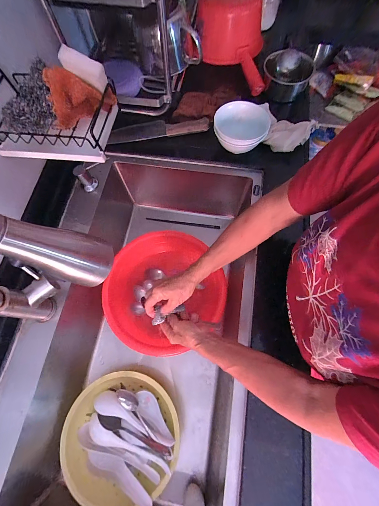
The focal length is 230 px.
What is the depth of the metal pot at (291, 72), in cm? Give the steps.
Edge pixels: (288, 48), (288, 103)
Physical span ≈ 14.4 cm
Span in pixels = 103 − 48 = 55 px
Depth = focal length × physical span ÷ span in pixels = 230 × 14.4 ÷ 55 = 60.2 cm
